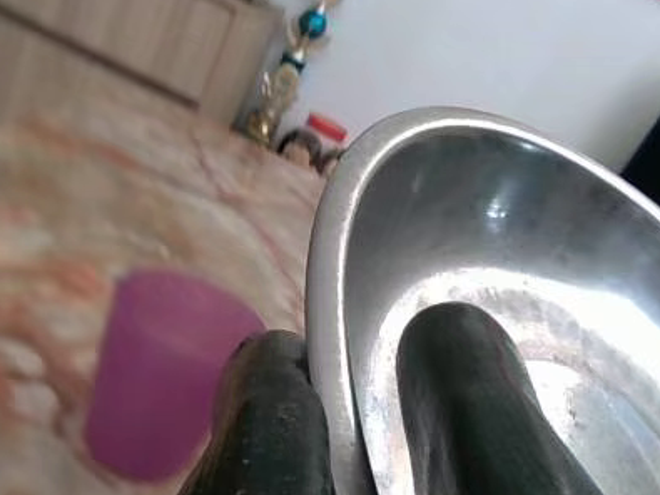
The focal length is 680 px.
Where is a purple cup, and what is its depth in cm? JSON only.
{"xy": [154, 433], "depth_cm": 30.5}
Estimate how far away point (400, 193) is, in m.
0.144
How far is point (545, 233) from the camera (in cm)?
18.8
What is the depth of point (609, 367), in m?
0.194
